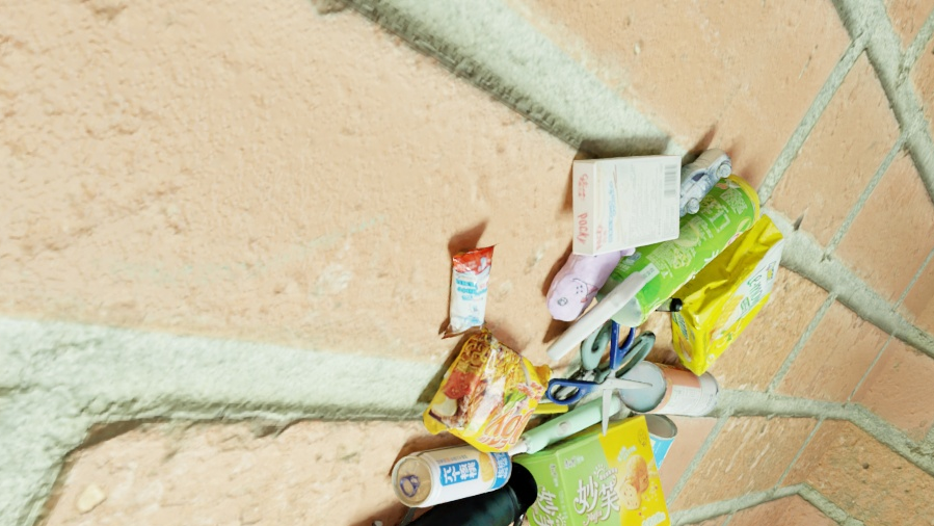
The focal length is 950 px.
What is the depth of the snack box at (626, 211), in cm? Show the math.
Opposite edges: (572, 205), (679, 205)
Actual size parallel to the image plane ≈ 10.3 cm
Size in the image = 679 - 572 = 107 px
Depth = focal length * actual size / size in the image = 950 * 10.3 / 107 = 91.4 cm
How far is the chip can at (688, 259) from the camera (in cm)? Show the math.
Opposite edges: (612, 316), (754, 192)
Actual size parallel to the image plane ≈ 20.8 cm
Size in the image = sqrt((754 - 612)^2 + (316 - 192)^2) = 189 px
Depth = focal length * actual size / size in the image = 950 * 20.8 / 189 = 104.6 cm
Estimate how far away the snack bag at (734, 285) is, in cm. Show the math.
Opposite edges: (782, 234), (674, 350)
Actual size parallel to the image plane ≈ 20.3 cm
Size in the image = sqrt((782 - 674)^2 + (350 - 234)^2) = 158 px
Depth = focal length * actual size / size in the image = 950 * 20.3 / 158 = 122.1 cm
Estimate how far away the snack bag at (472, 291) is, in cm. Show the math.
Opposite edges: (473, 249), (465, 332)
Actual size parallel to the image plane ≈ 7.1 cm
Size in the image = sqrt((473 - 465)^2 + (332 - 249)^2) = 83 px
Depth = focal length * actual size / size in the image = 950 * 7.1 / 83 = 81.3 cm
